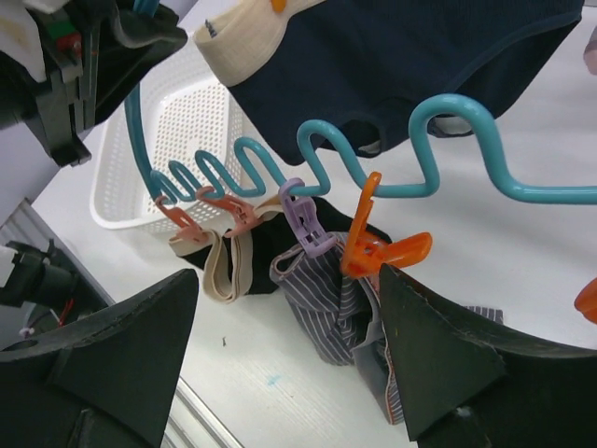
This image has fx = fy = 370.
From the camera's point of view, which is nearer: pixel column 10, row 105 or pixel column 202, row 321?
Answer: Pixel column 10, row 105.
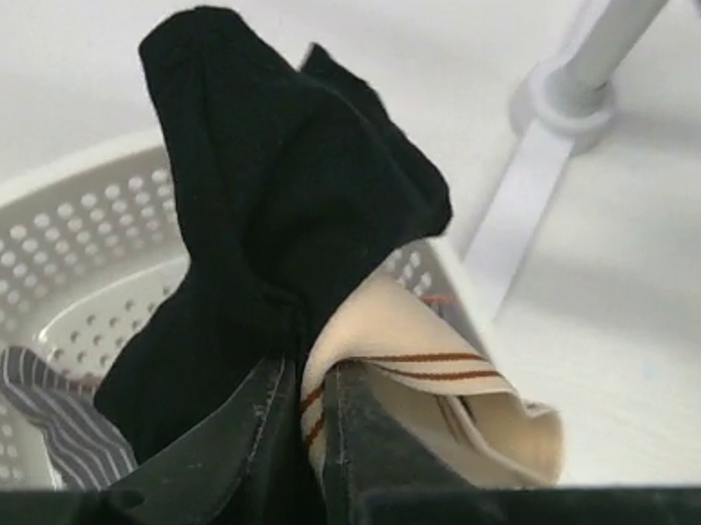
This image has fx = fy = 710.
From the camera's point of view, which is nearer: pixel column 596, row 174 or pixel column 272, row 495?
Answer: Pixel column 272, row 495.
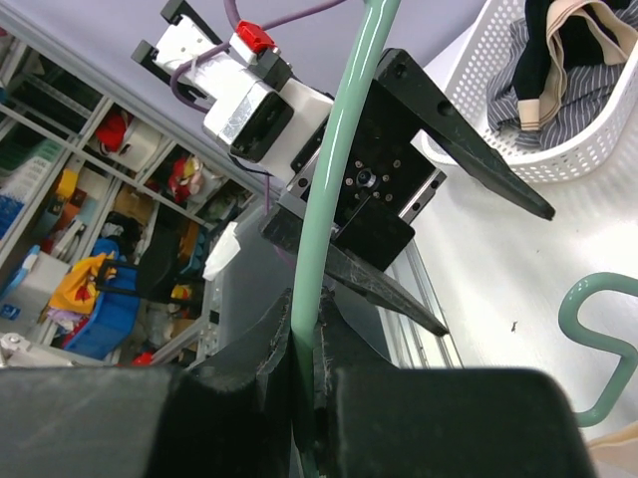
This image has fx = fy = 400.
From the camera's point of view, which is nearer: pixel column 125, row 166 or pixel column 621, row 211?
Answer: Pixel column 621, row 211.
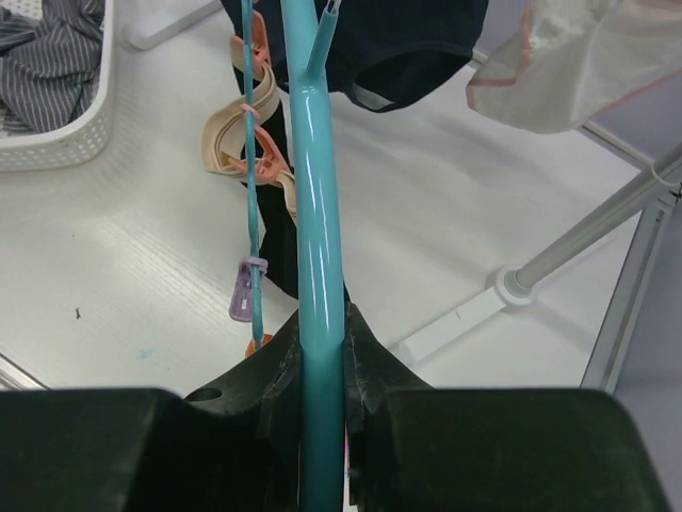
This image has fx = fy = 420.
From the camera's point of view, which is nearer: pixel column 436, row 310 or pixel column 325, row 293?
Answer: Pixel column 325, row 293.
